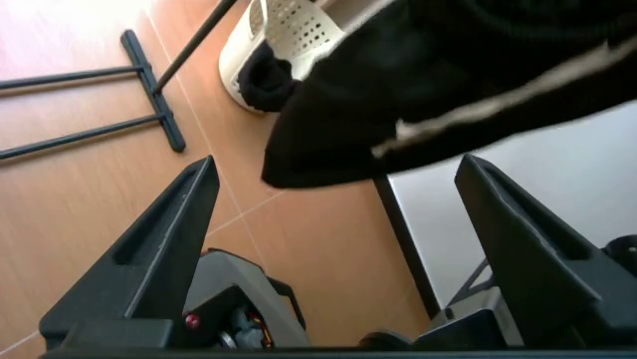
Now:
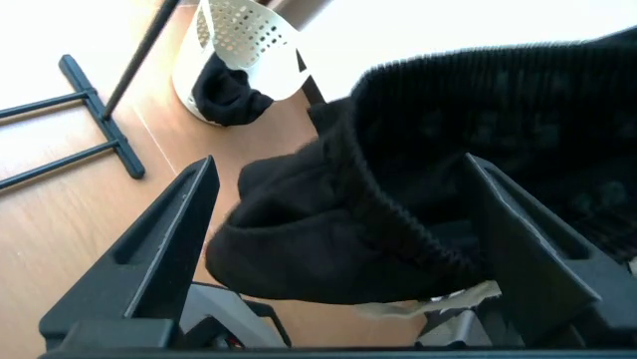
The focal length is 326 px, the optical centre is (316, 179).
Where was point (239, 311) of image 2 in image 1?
[262, 285]
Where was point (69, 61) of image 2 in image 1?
[130, 36]
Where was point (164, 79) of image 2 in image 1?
[211, 63]
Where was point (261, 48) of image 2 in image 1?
[303, 43]
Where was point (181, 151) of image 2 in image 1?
[219, 131]
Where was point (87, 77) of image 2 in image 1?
[144, 52]
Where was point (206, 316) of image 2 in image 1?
[231, 285]
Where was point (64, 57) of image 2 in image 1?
[126, 32]
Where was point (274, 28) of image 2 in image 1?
[318, 25]
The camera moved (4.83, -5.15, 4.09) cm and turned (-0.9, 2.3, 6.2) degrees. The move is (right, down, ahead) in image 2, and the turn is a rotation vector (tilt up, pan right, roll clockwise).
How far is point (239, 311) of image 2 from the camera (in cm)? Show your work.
Same point in image 1: (262, 285)
Lens distortion: small
With the camera's turn undone = (262, 285) rotated by (0.9, -2.3, -6.2) degrees = (260, 286)
Parallax in y = 286 - 311 = -25 px
Pixels from centre = 286 - 179 = 107 px
Depth = (focal length × move down - pixels from centre × move ahead) / parallax = (326 × (-5.15) - 107 × 4.09) / (-25) = (-1678.9 - 437.63) / (-25) = -2116.53 / (-25) = 84.7 cm
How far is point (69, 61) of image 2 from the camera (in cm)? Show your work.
Same point in image 1: (130, 36)
Lens distortion: small
With the camera's turn undone = (130, 36) rotated by (0.9, -2.3, -6.2) degrees = (96, 49)
Parallax in x = 96 - 69 = 27 px
Pixels from centre = 96 - 316 = -220 px
Depth = (focal length × move right - pixels from centre × move ahead) / parallax = (326 × 4.83 - (-220) × 4.09) / 27 = (1574.58 - (-899.8)) / 27 = 2474.38 / 27 = 91.6 cm
